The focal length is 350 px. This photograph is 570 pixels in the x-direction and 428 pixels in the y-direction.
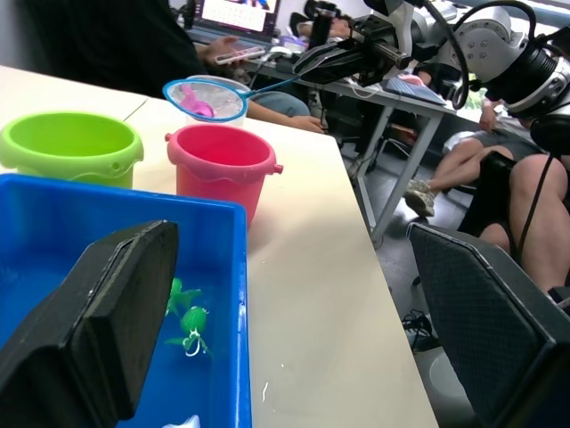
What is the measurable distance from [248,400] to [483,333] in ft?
0.444

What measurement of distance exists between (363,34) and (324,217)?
0.744 ft

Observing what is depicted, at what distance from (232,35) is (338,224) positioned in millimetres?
1209

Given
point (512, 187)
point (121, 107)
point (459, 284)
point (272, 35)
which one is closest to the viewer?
point (459, 284)

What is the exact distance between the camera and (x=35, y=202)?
27.8 centimetres

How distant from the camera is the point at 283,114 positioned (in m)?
1.095

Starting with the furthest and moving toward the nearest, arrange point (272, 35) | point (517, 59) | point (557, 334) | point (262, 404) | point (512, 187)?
point (272, 35)
point (512, 187)
point (517, 59)
point (262, 404)
point (557, 334)

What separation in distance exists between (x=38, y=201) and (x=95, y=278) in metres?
0.269

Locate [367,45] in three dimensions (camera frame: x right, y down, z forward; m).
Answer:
(0.091, -0.177, 0.363)

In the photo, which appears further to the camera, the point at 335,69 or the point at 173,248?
the point at 335,69

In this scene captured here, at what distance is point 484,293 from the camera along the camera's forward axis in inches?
2.65

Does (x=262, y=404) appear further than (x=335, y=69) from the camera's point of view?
No

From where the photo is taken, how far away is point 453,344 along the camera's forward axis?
78 millimetres

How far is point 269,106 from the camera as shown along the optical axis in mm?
1119

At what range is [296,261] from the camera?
39.0cm

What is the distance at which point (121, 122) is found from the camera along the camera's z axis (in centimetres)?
36.1

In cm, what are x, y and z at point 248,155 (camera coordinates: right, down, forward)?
(-3.8, -6.9, 41.4)

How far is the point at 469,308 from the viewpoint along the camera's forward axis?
0.072 m

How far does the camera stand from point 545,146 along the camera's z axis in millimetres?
365

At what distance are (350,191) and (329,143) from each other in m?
0.192

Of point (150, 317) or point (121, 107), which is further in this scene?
point (121, 107)

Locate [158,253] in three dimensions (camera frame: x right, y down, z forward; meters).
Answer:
(-0.029, 0.010, 0.083)

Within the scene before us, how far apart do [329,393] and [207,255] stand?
151 millimetres
